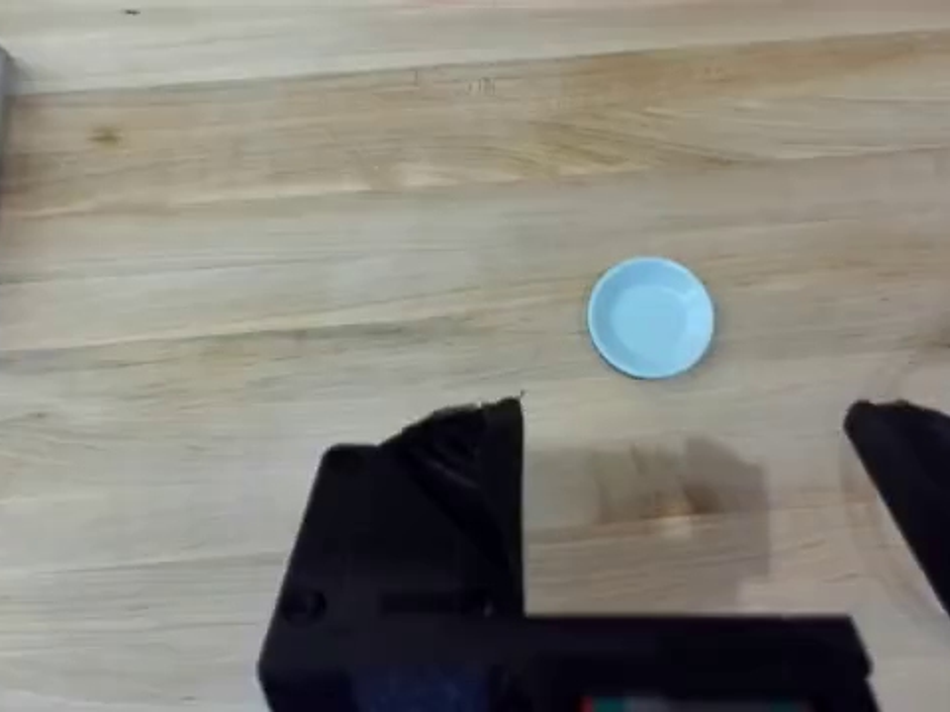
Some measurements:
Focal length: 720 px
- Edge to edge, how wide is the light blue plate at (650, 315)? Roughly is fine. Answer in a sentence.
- I'd say 81 mm.
